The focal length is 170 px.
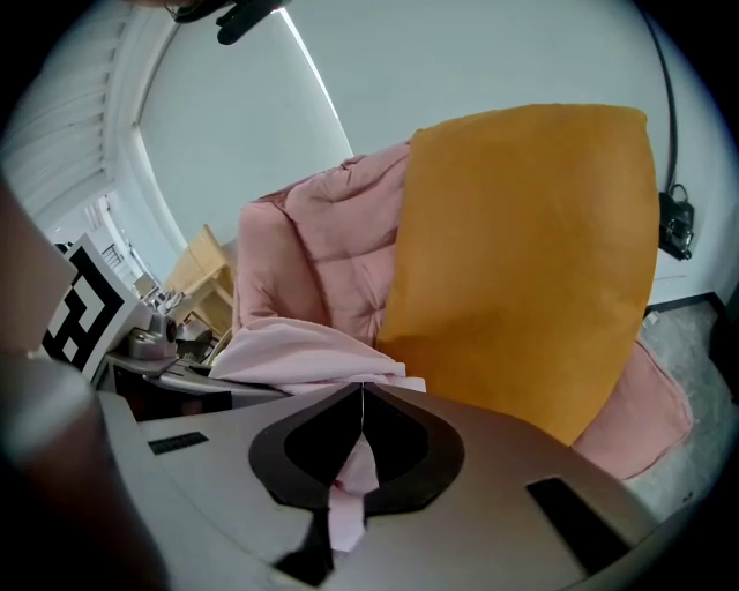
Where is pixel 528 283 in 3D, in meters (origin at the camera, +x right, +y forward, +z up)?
(0.145, 0.126, 0.009)

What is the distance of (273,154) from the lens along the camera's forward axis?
2.087ft

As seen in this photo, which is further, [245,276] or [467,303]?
[245,276]

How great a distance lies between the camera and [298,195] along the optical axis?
37.8 cm

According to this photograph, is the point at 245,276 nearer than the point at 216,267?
Yes

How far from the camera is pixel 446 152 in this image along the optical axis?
0.621 ft

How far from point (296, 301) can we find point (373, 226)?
24.2 centimetres

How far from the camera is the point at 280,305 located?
0.337 meters

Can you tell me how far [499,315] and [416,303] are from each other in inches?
4.30

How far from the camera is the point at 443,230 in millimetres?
197

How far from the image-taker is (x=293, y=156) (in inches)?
25.13

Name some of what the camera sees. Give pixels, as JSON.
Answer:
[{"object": "cloth", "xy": [293, 348]}]

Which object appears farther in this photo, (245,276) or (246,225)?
(246,225)

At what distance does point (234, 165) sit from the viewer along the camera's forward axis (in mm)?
680

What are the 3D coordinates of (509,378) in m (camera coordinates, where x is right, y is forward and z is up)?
(0.139, 0.134, -0.084)

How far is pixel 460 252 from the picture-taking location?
0.594 feet

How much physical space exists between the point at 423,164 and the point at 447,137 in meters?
0.054

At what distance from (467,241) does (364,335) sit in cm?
29.5
